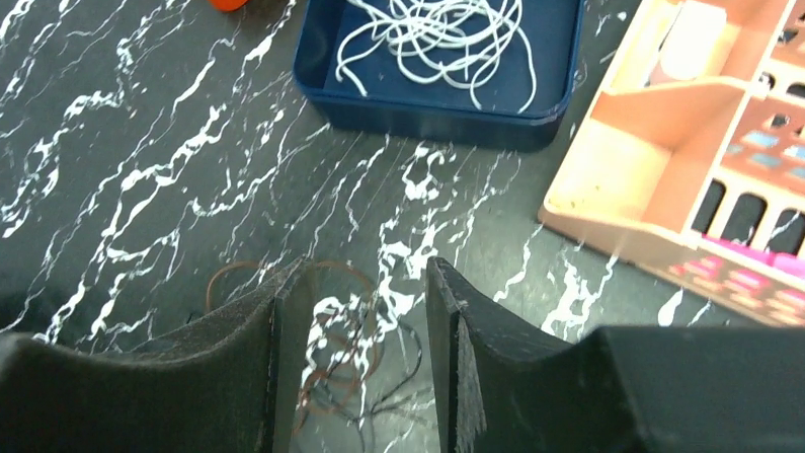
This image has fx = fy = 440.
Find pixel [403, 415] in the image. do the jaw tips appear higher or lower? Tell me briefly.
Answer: The jaw tips are higher in the image.
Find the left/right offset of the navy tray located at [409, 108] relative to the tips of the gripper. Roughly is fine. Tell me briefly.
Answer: Best guess: 2 cm to the right.
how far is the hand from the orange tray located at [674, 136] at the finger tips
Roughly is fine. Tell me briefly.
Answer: Around 23 cm, I'd say.
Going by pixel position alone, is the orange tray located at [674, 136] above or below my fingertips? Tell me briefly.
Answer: In the picture, the orange tray located at [674, 136] is above the fingertips.
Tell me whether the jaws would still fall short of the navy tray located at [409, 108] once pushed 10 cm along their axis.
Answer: Yep.
